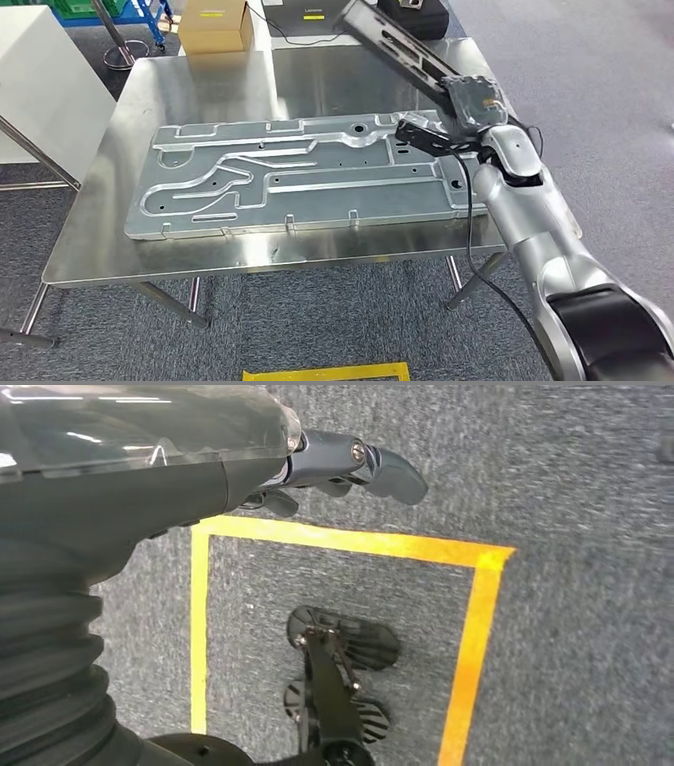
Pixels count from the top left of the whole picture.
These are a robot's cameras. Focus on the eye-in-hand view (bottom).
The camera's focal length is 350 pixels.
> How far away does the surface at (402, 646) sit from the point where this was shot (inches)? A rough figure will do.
6 in or so.
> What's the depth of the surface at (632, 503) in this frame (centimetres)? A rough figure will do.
I'd say 11 cm.
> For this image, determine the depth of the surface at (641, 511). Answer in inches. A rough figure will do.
The camera is 4 in from the surface at (641, 511).
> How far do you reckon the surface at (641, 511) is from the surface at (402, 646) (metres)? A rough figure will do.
Roughly 0.10 m.
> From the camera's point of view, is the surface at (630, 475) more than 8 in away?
no
